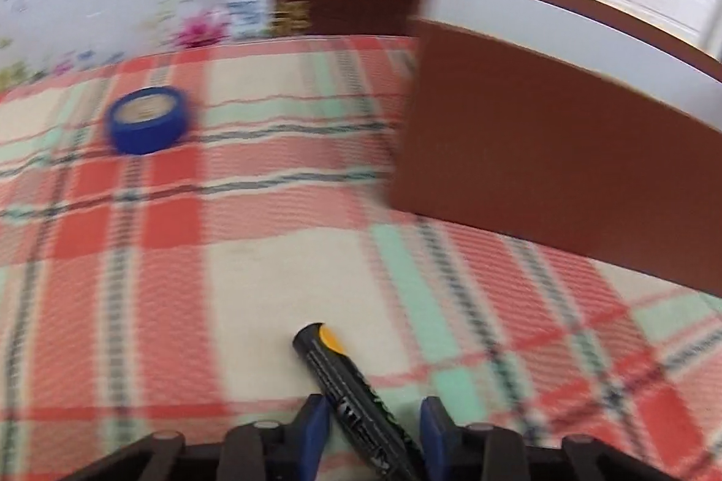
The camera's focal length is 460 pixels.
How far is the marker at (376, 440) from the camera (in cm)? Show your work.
Physical span ~ 1.5 cm
Edges: (359, 454), (398, 424)
Apparent span = sqrt((398 - 359)**2 + (454 - 424)**2) = 49 px
Distance = focal length * physical span / apparent span = 460 * 1.5 / 49 = 14.1 cm
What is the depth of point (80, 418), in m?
0.14
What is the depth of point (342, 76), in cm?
31.1
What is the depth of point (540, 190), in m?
0.20
